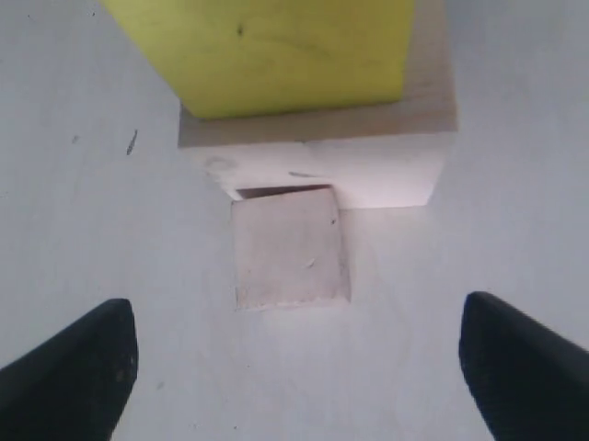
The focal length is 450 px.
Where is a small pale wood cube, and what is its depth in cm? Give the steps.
Pixel: (289, 243)
Opposite edges: (281, 195), (294, 306)
Apparent size = sqrt((294 - 281)**2 + (306 - 195)**2) = 112 px
True size ~ 4.1 cm
Distance = focal length * true size / apparent size = 450 * 4.1 / 112 = 16.5 cm
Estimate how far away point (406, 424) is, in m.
0.176
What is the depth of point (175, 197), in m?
0.222
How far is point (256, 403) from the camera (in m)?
0.188
